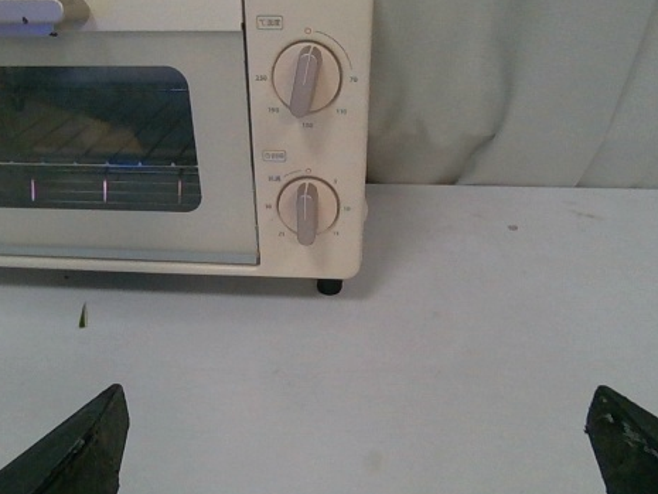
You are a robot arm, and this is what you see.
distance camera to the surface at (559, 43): 47.4 cm
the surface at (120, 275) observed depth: 40.4 cm
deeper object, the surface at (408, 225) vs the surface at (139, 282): the surface at (408, 225)
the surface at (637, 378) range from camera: 33.2 cm
